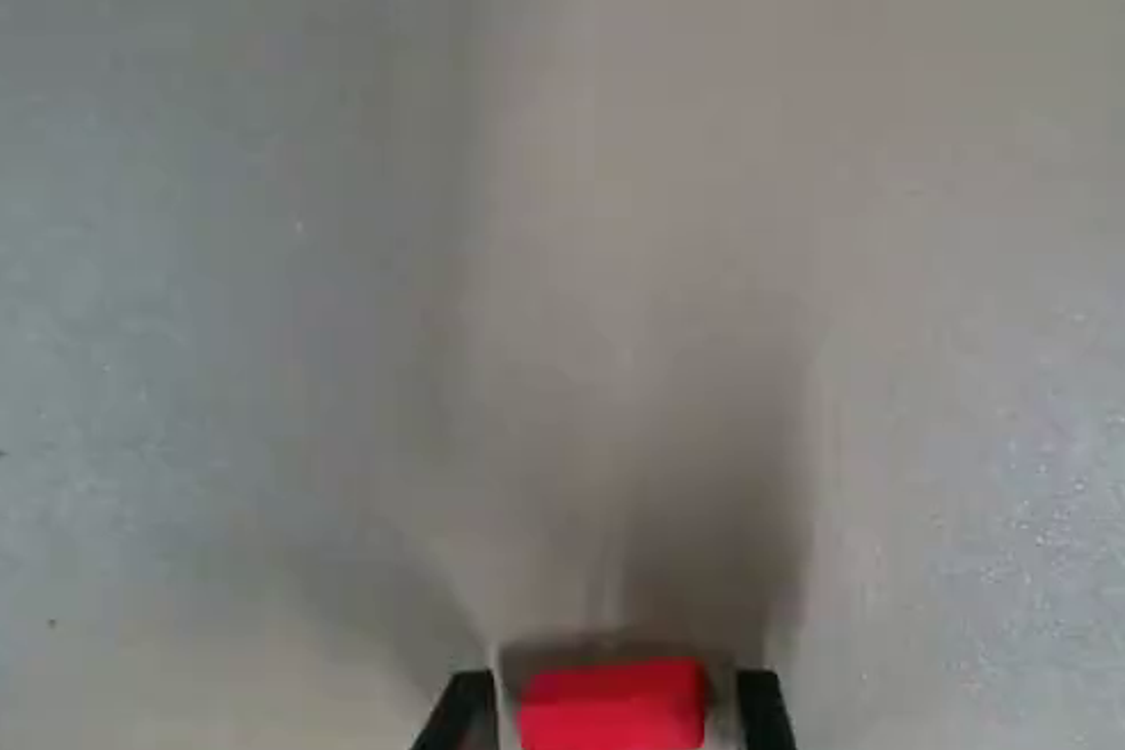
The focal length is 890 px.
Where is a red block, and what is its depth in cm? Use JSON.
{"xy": [613, 709], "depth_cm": 15.0}
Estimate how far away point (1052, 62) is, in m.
0.136
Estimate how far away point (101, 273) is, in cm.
14.9
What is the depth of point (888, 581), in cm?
15.3
